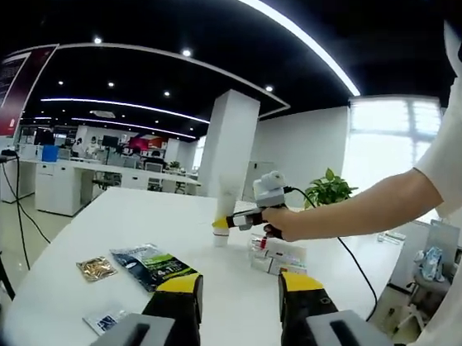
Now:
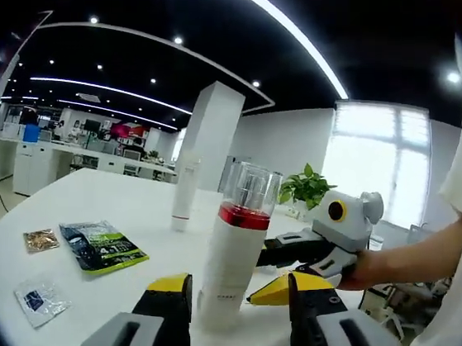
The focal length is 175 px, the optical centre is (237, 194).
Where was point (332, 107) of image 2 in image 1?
[346, 105]
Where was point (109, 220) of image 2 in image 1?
[153, 241]
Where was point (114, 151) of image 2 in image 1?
[135, 165]
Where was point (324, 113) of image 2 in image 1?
[339, 112]
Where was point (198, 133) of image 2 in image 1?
[218, 141]
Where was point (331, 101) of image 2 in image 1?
[345, 99]
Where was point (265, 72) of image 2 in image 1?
[277, 76]
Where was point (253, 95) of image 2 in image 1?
[267, 99]
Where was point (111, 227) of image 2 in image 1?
[158, 248]
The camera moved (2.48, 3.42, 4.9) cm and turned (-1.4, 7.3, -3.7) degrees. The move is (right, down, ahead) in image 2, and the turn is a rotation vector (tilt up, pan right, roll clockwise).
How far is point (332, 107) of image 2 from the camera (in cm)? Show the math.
Match in image 1: (346, 105)
Lens distortion: too large to triangulate
Depth: about 237.3 cm
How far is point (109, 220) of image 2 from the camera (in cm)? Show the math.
Match in image 1: (153, 241)
Lens distortion: too large to triangulate
Depth: about 29.1 cm
